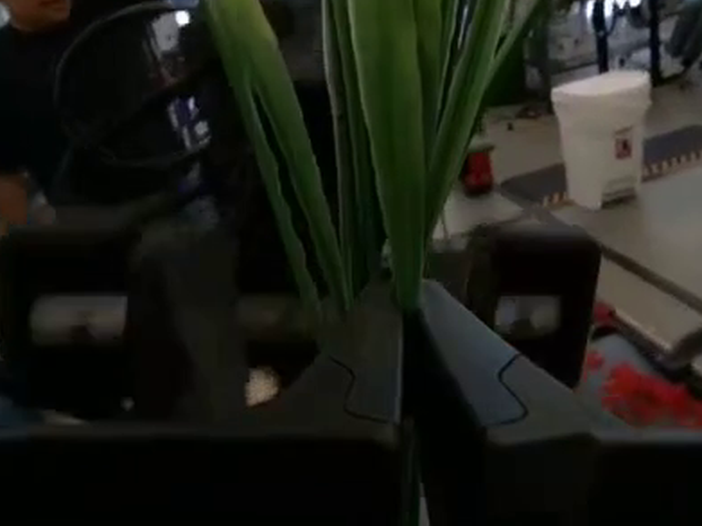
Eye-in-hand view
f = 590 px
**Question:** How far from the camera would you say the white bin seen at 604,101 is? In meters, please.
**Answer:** I'd say 2.785 m.

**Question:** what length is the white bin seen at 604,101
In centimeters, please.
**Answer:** About 63.9 cm.

